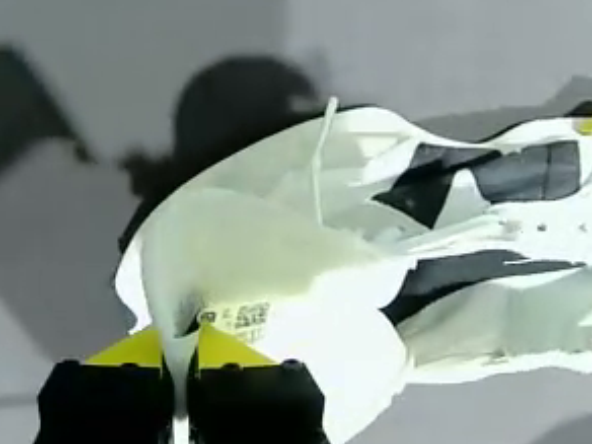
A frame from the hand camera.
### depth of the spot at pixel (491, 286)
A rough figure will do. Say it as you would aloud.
Twenty-three centimetres

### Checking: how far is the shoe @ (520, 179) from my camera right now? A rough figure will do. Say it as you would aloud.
Twenty-two centimetres

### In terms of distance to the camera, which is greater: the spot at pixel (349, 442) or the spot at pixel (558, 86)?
The spot at pixel (349, 442)

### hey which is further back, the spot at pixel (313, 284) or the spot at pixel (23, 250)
The spot at pixel (23, 250)

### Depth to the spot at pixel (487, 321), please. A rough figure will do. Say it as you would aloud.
Twenty-three centimetres

